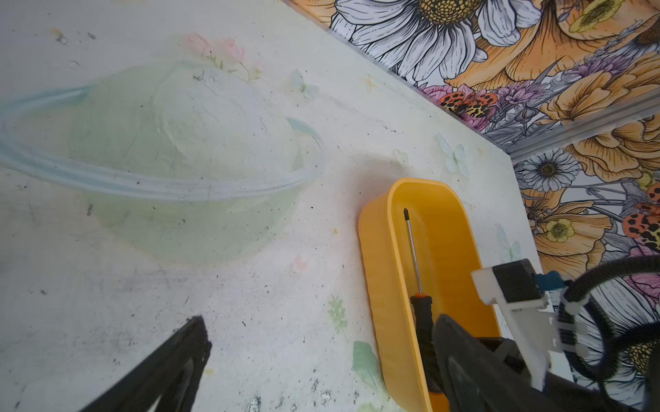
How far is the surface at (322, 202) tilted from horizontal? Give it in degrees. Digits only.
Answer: 0
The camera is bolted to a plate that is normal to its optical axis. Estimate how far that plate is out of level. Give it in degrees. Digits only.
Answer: 38
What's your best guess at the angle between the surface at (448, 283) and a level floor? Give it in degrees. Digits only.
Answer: 87
